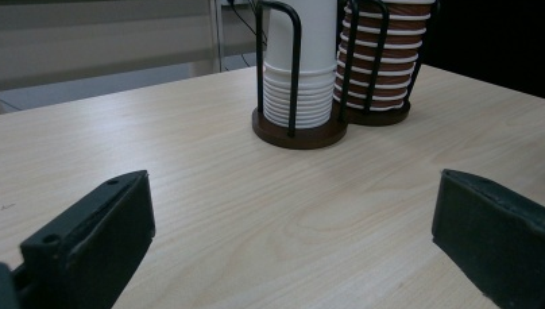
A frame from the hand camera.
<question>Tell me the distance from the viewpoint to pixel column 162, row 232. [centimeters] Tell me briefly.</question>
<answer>I'd say 20.3 cm.</answer>
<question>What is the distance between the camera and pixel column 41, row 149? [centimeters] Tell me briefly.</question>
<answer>The depth is 29.1 cm.</answer>
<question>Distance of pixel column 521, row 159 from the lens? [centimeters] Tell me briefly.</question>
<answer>Its depth is about 28.5 cm.</answer>
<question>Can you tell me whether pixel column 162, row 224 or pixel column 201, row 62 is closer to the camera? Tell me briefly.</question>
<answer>Pixel column 162, row 224 sits closer.</answer>
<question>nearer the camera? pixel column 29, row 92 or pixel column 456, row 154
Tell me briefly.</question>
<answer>Pixel column 456, row 154 is in front.</answer>
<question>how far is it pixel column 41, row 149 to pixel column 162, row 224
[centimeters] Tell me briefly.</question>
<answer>Approximately 18.3 cm.</answer>
